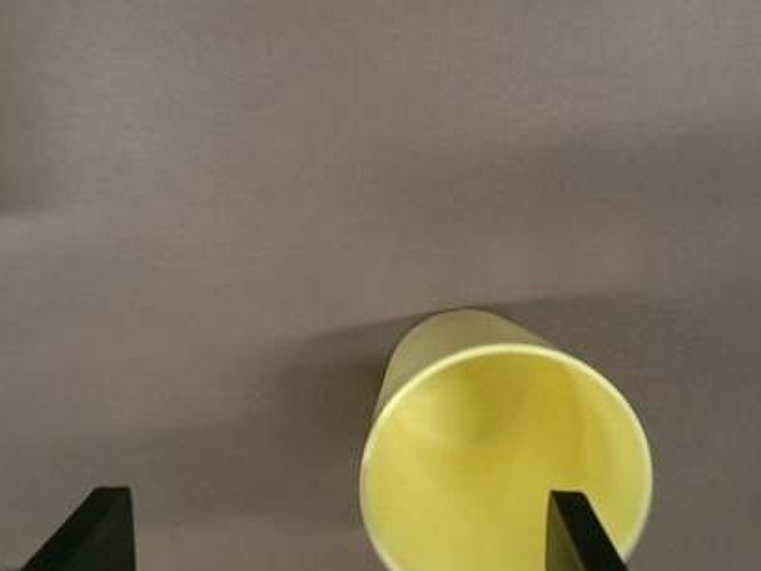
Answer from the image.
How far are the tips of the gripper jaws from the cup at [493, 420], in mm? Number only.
114
